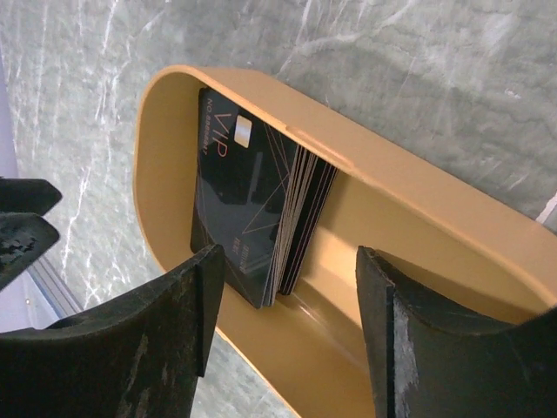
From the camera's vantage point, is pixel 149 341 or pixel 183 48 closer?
pixel 149 341

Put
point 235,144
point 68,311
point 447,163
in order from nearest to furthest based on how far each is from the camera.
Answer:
1. point 447,163
2. point 235,144
3. point 68,311

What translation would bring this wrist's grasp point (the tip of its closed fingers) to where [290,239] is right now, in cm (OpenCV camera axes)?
(0.0, -0.5, 1.0)

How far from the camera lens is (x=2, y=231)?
0.421ft

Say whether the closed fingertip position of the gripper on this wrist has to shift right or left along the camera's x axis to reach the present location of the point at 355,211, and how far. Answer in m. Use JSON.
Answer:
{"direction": "right", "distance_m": 0.027}

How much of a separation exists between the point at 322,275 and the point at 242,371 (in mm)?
115

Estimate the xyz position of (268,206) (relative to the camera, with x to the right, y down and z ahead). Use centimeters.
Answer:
(-0.4, -0.1, 15.0)

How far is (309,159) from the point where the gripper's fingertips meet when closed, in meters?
0.038

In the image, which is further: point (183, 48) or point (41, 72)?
point (41, 72)

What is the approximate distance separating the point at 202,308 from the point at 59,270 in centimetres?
43.3

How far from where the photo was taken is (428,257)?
136mm

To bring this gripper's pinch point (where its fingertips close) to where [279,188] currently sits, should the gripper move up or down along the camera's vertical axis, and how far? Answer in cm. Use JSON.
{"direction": "up", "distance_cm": 2.6}

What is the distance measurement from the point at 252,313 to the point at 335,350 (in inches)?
1.68

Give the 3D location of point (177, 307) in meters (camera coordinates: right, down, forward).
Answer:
(-0.026, 0.026, 0.100)

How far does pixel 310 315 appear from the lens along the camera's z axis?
0.184 meters

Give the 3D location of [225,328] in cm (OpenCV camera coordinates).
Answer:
(-2.4, 5.4, 17.4)

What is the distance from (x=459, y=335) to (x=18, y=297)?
72.5 cm

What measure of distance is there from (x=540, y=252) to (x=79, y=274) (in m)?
0.447

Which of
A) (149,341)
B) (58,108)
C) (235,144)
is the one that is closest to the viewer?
(149,341)

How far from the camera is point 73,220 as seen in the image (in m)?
0.397

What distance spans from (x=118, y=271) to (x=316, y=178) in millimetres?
265

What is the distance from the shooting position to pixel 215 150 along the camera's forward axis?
16.4 centimetres

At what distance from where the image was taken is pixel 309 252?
17.6 cm

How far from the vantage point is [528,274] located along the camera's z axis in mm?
81

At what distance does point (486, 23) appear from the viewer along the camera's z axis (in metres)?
0.107

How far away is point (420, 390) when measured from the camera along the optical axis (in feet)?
0.214

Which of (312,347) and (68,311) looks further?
(68,311)
